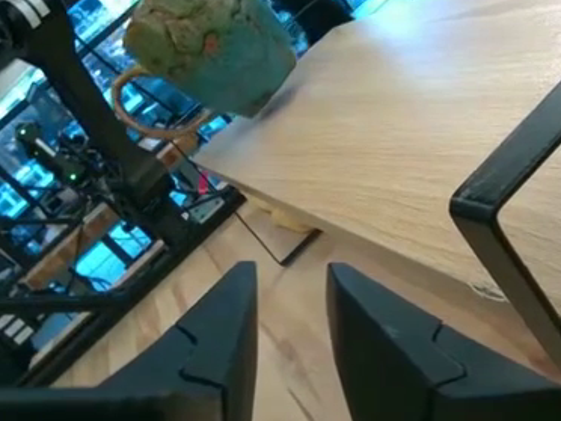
Find the real distance, not the image one, between the spot at x=460, y=101 and the spot at x=524, y=276. I need it in cm. Reply in plain English.
=> Approximately 12.3 cm.
Find the real distance, not the image one, between the spot at x=141, y=44 and the spot at x=315, y=118. I need it in cm. Reply in plain English.
=> Approximately 14.2 cm.
Find the real distance, not the image one, between the spot at x=492, y=175 and the spot at x=343, y=121. I need it in cm. Reply in plain English.
=> Approximately 18.4 cm.
Which is the closer of the two, the spot at x=315, y=118 or the spot at x=460, y=101? Reply in plain English.
=> Going with the spot at x=460, y=101.
How far is the spot at x=398, y=367 from me, looking through this camera? I need it in cm. Reply in plain English.
=> I'd estimate 7.0 cm.
Work out how far the spot at x=492, y=175 is from the camera's viewpoint. I need it in cm. Reply in plain English.
=> 8.8 cm.
Assess if the spot at x=141, y=44 is at a larger distance from the camera than the spot at x=343, y=121.
=> yes
Could you estimate how far the spot at x=524, y=276 is from the camera? I need it in cm. Reply in plain English.
=> Roughly 8.8 cm from the viewpoint.
